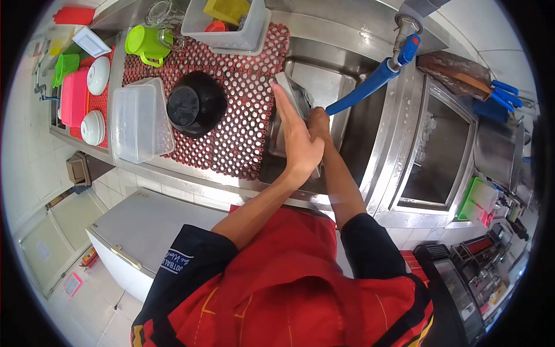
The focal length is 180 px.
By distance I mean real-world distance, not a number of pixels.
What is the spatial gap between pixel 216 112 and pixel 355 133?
50.6 centimetres

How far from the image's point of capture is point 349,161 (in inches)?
26.18

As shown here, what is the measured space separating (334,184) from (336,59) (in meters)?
0.410

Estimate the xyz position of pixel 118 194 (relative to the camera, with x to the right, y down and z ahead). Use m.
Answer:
(-2.068, 0.430, 1.643)

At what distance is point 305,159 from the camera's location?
0.939 feet

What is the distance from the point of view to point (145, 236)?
131.1cm

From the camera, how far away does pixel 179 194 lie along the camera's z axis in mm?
1487

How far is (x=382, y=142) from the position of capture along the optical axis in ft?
1.392

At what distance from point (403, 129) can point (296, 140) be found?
35.0 centimetres

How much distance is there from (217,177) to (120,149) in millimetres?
415

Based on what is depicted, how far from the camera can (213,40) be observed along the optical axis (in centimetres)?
27.4

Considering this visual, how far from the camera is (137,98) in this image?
353mm

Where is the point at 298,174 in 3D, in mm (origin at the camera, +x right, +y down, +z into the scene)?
(41, 20, 291)

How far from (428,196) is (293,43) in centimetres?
81.5

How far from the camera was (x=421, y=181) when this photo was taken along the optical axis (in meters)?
0.613

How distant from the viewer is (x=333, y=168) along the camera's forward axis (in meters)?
0.409

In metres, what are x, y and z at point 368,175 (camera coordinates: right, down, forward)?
(0.271, 0.038, 0.460)
